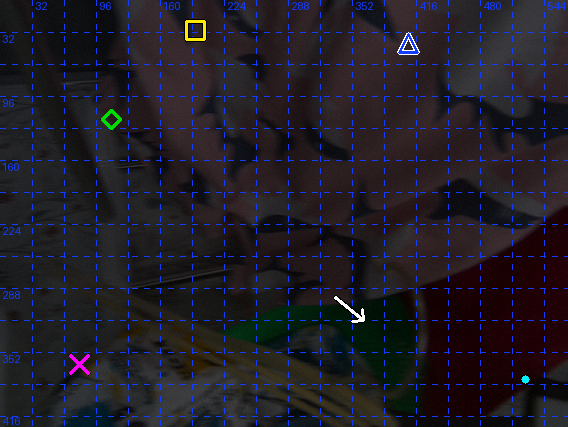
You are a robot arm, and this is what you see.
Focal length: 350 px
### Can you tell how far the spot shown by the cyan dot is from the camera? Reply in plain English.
In this image, the depth of the spot shown by the cyan dot is roughly 25.9 centimetres.

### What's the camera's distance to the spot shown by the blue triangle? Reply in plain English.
From where the picture was taken, the spot shown by the blue triangle is about 18.5 centimetres away.

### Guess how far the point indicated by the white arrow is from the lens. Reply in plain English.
The camera is separated from the point indicated by the white arrow by 40.6 centimetres.

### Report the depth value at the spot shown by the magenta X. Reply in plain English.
From the viewpoint of this photo, the spot shown by the magenta X is 36.1 centimetres away.

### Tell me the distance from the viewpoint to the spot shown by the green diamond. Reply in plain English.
In camera coordinates, the spot shown by the green diamond has a depth of 46.4 centimetres.

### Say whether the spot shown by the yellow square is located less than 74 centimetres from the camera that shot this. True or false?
true

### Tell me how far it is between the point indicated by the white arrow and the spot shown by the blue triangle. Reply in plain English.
The Euclidean distance from the point indicated by the white arrow to the spot shown by the blue triangle measures 29.8 centimetres.

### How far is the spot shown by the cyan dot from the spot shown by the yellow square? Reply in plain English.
The distance from the spot shown by the cyan dot to the spot shown by the yellow square is 37.5 centimetres.

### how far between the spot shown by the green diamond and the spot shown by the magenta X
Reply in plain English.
From the spot shown by the green diamond to the spot shown by the magenta X it is 29.0 centimetres.

